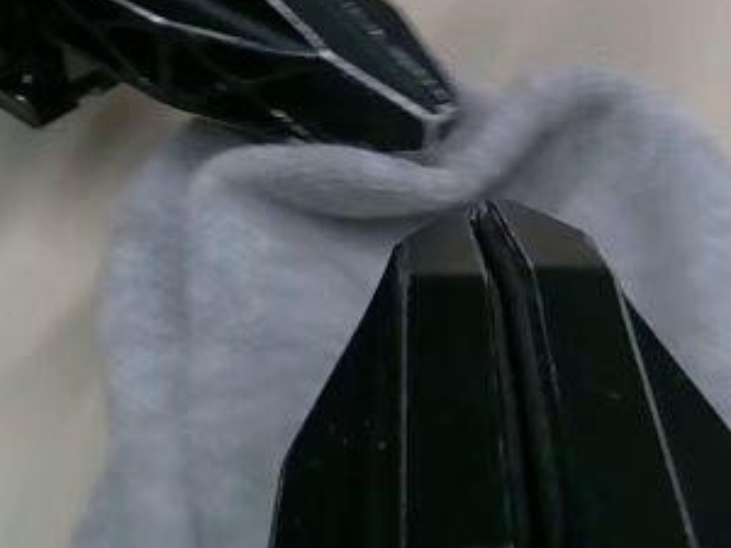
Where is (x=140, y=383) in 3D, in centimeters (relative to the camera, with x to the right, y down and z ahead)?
(-2.8, 1.3, 12.6)

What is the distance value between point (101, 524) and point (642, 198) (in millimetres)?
79

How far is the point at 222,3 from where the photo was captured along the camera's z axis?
0.440 ft

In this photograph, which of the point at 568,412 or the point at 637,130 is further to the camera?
the point at 637,130

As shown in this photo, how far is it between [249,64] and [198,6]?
1.2 cm

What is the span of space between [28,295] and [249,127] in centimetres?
6.4

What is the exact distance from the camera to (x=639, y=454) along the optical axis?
0.062 meters

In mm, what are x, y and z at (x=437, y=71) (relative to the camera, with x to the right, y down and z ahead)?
(10, -27, 126)

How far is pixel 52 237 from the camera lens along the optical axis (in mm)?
192

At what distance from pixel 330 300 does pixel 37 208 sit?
0.322ft

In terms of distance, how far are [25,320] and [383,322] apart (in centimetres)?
12.2

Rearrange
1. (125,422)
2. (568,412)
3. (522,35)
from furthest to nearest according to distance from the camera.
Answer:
1. (522,35)
2. (125,422)
3. (568,412)

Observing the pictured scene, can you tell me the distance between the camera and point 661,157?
0.410ft

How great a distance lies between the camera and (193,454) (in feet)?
0.367

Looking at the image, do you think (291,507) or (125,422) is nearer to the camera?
(291,507)

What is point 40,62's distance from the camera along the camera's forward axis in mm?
163

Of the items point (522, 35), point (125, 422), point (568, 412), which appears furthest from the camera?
point (522, 35)

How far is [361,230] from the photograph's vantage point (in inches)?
5.16

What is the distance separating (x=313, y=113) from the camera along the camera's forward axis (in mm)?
132

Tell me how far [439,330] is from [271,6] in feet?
0.241

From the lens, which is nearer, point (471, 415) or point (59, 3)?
point (471, 415)

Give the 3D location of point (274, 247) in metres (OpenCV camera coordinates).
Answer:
(-0.012, -0.004, 0.129)

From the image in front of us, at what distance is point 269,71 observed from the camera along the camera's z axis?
0.427ft
